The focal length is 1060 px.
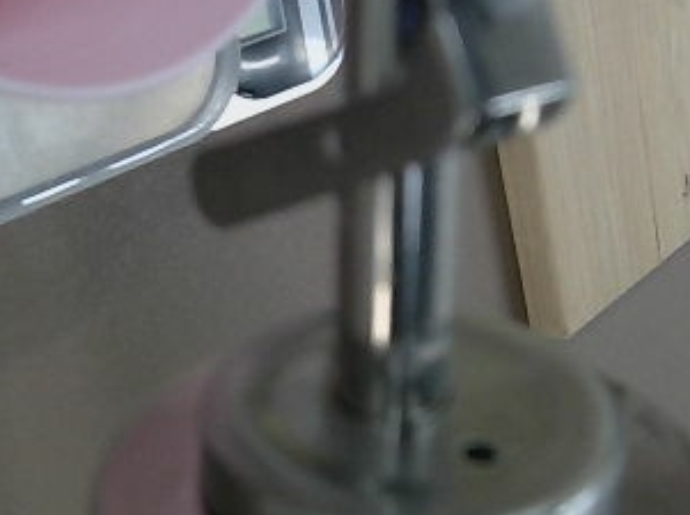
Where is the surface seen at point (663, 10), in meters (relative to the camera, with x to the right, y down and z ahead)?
(0.117, -0.092, 0.400)

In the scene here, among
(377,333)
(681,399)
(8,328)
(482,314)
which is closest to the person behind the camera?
(377,333)

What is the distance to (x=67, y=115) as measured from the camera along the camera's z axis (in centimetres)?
21.3

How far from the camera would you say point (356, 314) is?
0.418ft

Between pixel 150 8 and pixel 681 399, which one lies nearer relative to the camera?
pixel 150 8

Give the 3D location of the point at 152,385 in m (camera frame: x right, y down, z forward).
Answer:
(-0.052, 0.035, 0.285)

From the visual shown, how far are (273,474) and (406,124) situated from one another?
0.141ft

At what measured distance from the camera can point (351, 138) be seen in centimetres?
12.3

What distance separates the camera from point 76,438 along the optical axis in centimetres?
27.0

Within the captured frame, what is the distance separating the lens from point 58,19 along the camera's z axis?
149 mm

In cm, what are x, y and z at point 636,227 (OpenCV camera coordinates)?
(11.0, -1.1, 41.0)

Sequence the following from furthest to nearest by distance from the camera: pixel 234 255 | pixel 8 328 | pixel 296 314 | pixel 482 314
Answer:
pixel 482 314 → pixel 296 314 → pixel 234 255 → pixel 8 328

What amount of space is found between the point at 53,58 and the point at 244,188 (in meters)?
0.030

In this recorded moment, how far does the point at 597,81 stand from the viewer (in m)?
0.377

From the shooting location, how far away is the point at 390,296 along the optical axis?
124 millimetres

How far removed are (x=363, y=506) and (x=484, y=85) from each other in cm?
4.8

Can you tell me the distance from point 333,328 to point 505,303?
25.4 cm

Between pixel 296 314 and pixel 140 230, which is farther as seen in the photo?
pixel 296 314

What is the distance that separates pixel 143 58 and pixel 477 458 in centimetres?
6.3

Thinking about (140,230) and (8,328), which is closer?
(8,328)

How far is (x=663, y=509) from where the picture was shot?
0.148 m

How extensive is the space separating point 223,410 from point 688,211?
1.114 ft

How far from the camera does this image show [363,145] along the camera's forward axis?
121 millimetres
